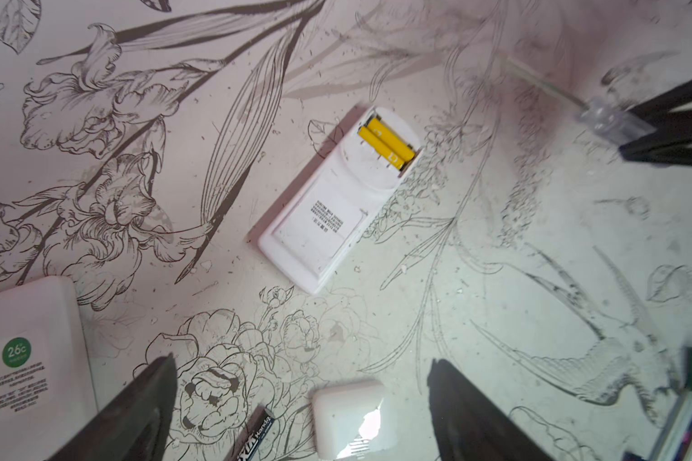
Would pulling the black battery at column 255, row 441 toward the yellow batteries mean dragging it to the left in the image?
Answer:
no
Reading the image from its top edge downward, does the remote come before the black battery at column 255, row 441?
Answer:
yes
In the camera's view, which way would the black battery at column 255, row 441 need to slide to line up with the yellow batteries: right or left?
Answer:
right
